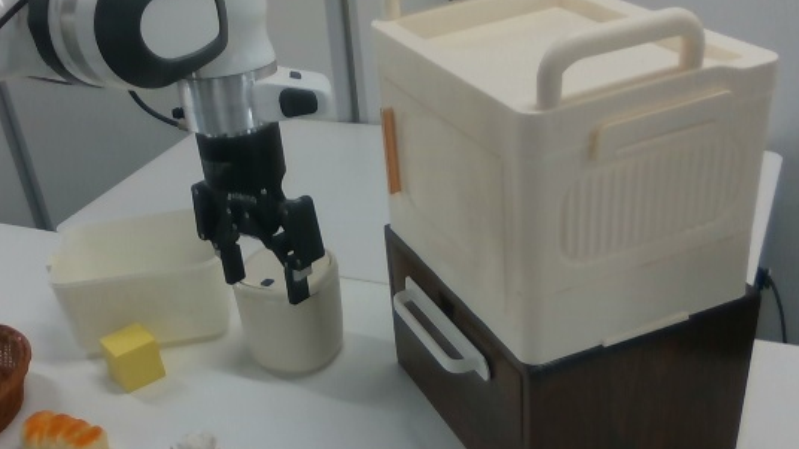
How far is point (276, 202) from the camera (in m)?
0.807
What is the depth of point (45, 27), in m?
0.696
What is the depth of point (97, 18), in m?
0.651
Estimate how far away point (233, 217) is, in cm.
84.2
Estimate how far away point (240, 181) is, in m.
0.790
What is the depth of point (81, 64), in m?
0.691
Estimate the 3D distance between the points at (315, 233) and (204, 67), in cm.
17.1
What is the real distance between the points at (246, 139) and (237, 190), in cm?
4.5
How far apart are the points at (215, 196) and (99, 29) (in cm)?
23.0
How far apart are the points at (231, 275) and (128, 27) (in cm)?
30.2
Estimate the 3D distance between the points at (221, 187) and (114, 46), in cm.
17.4
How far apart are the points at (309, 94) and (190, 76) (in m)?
0.100
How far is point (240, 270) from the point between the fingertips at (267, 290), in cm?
4.4
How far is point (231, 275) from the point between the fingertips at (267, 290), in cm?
4.4
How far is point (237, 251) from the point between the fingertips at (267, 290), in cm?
5.3
